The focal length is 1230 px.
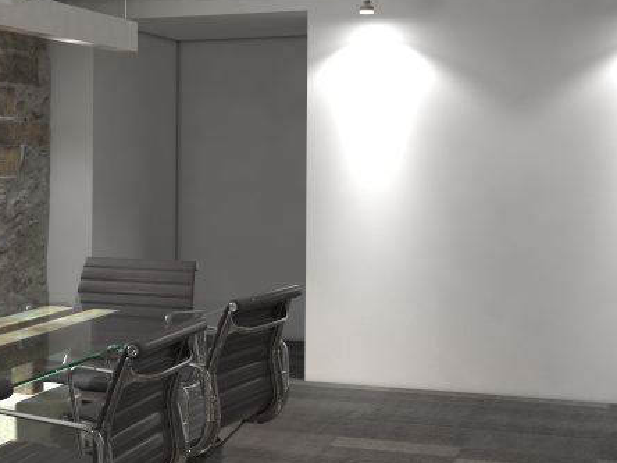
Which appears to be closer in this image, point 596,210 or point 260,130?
point 596,210

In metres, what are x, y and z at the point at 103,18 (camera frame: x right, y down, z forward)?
(-0.72, -0.75, 4.27)

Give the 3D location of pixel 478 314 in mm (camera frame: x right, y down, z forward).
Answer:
(883, 430, 6595)

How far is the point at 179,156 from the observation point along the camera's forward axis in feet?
27.7

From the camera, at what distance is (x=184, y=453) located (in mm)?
3202

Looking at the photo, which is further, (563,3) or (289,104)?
(289,104)

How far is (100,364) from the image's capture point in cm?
471

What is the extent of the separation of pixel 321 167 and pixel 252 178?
5.26 ft

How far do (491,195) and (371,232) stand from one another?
67 cm

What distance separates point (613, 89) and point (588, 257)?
0.86 meters

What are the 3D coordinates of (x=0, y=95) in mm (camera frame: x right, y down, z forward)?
(-1680, -740, 6593)

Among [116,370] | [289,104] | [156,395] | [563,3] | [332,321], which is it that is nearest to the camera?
[116,370]

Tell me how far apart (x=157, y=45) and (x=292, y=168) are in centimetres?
122

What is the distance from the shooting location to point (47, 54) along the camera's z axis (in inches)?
282

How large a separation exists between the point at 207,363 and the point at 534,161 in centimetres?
335

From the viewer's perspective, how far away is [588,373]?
6.47 m

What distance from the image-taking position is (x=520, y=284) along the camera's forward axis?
6.53 m

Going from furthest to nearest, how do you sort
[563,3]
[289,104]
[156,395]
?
[289,104], [563,3], [156,395]

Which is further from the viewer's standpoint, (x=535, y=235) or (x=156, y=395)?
(x=535, y=235)

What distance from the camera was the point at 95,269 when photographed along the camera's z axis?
188 inches

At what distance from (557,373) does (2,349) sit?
3.81 meters

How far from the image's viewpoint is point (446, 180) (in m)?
6.59

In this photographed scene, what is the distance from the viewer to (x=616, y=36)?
6.32 metres
